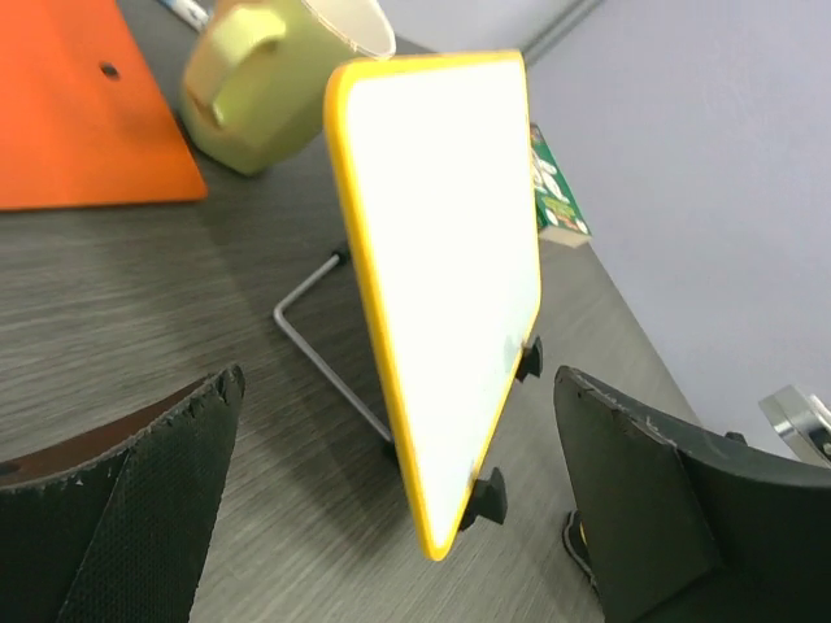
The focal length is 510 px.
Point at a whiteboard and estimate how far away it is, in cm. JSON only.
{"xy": [425, 130], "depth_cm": 20.7}
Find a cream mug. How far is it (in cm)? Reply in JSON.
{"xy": [266, 55], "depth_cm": 23.0}
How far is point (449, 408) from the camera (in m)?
0.238
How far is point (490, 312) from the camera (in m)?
0.304
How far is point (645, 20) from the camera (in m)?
0.716
